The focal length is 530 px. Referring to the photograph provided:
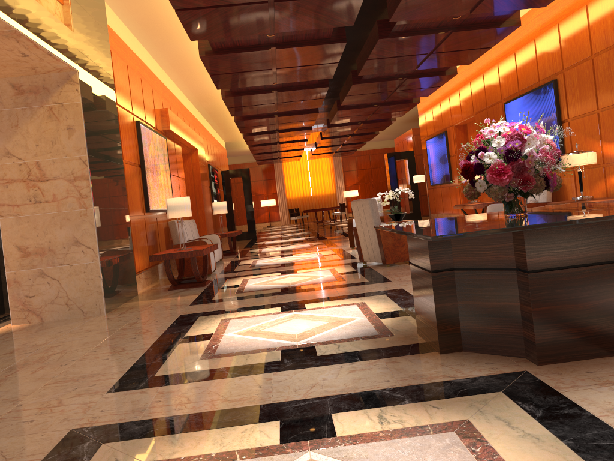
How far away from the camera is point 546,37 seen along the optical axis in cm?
899

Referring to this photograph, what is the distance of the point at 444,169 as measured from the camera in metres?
15.1

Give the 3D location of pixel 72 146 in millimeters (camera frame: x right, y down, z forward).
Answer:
(-2612, -703, 5928)

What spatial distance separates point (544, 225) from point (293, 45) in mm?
5894

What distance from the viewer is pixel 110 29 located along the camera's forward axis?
7626mm

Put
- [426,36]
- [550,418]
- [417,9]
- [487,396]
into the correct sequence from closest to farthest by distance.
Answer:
[550,418]
[487,396]
[417,9]
[426,36]

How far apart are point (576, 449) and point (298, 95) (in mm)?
9878

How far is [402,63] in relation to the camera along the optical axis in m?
9.47

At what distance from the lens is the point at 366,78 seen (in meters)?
10.7

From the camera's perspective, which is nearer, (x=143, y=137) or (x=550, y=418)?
(x=550, y=418)

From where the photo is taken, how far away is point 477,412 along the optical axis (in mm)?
2285

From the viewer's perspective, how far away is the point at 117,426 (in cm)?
258

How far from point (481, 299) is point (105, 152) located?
511cm

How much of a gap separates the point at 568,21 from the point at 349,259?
16.7 feet

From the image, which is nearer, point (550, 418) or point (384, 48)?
point (550, 418)

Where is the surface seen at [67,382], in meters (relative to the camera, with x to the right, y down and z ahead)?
(-1.55, 1.12, 3.43)

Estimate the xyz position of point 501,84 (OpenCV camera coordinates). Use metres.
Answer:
(4.00, -2.55, 10.92)

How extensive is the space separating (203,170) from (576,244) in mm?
12448

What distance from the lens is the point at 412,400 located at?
2486mm

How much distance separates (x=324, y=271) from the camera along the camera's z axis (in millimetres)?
7573

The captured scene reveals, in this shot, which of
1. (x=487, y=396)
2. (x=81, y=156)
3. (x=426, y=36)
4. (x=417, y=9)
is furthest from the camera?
(x=426, y=36)

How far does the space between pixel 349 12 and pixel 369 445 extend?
18.5 ft

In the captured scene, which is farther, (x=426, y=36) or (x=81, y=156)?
(x=426, y=36)
